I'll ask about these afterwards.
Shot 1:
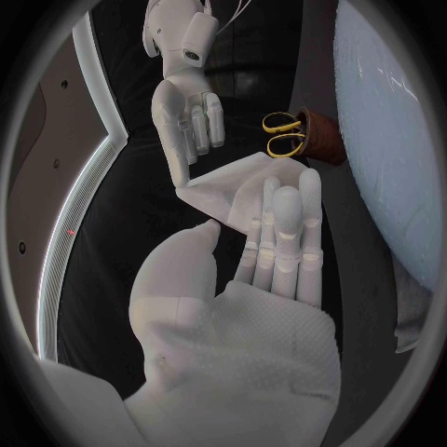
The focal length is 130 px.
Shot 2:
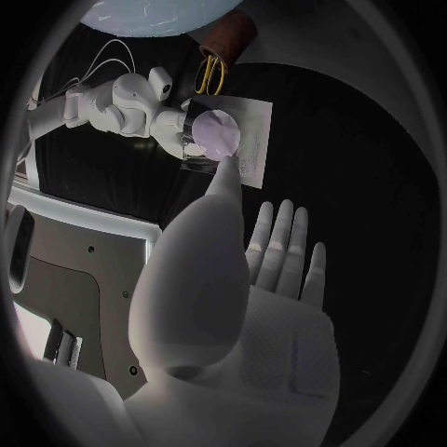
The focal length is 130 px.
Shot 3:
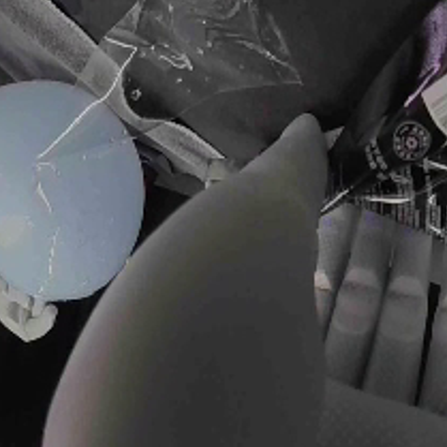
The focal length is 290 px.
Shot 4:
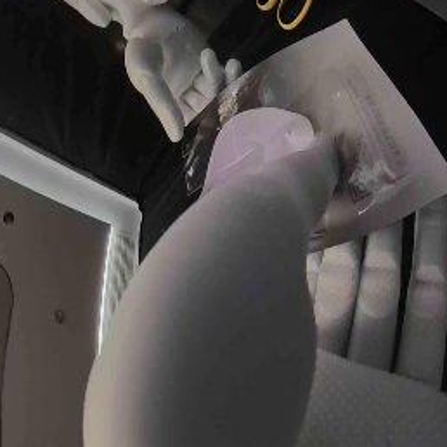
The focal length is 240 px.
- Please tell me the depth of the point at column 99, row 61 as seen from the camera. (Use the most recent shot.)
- 102.9 cm
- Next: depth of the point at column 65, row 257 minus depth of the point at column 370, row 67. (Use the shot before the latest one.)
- 13.7 cm
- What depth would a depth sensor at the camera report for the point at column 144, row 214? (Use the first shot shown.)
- 68.6 cm
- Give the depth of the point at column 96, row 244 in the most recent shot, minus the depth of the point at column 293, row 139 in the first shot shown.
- 115.5 cm
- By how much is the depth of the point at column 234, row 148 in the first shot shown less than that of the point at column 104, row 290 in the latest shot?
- 48.7 cm
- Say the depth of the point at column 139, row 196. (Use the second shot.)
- 121.9 cm
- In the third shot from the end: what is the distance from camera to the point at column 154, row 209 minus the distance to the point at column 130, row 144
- 55.4 cm
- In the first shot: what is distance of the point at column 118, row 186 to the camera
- 81.4 cm
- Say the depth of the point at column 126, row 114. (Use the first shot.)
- 88.8 cm
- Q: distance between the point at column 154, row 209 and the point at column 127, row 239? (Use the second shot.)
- 44.9 cm
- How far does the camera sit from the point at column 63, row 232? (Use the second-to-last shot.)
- 21.8 cm
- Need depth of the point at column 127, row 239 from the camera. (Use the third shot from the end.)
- 118.0 cm
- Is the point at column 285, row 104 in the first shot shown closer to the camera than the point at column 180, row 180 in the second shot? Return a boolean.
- true
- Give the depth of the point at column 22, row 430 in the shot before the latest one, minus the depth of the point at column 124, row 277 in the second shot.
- 19.8 cm
